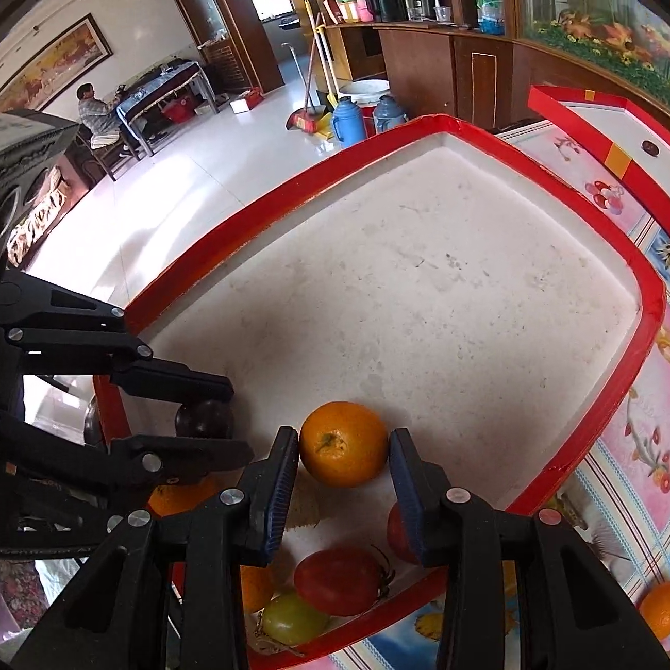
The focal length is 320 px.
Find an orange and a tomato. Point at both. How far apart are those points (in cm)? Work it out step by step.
Orange: at (344, 440), depth ≈ 10.7 cm
Tomato: at (341, 582), depth ≈ 9.5 cm
Offset in the image plane ≈ 5.4 cm
Depth offset = 10.7 - 9.5 = 1.2 cm
Total distance = √(offset in the image plane² + depth offset²) = √(5.4² + 1.2²) = 5.5 cm
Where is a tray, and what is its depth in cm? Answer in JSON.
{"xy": [510, 347], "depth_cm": 14.0}
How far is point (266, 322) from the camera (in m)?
0.17
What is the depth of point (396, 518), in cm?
10.8
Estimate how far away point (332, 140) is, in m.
1.60
